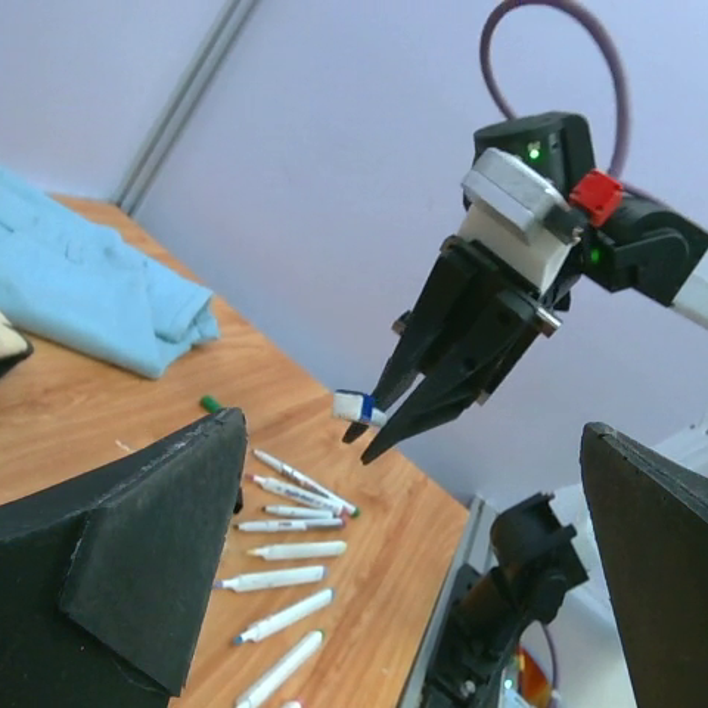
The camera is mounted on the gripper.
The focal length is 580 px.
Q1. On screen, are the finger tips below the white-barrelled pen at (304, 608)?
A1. No

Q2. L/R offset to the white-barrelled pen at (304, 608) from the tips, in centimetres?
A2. Left: 8.5 cm

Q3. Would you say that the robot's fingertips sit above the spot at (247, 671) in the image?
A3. Yes

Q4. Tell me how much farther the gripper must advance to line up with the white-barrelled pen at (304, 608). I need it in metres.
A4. About 0.054 m

